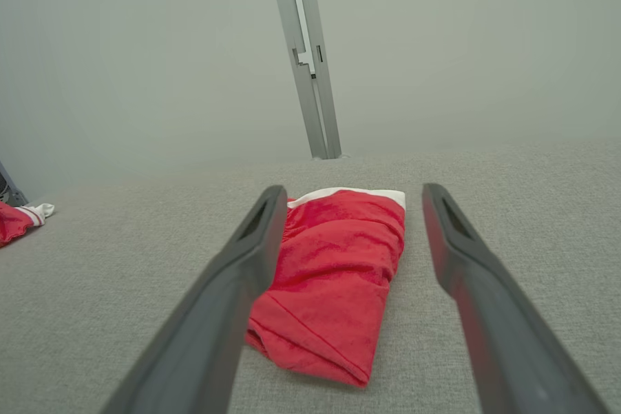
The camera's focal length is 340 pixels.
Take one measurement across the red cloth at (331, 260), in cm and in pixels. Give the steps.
Actual span ≈ 14.5 cm
Edge pixels: (303, 372), (350, 190)
Span in the image = √((350 - 303)² + (372 - 190)²) = 188 px
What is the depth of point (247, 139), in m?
0.851
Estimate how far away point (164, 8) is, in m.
0.732
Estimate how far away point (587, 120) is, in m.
0.727
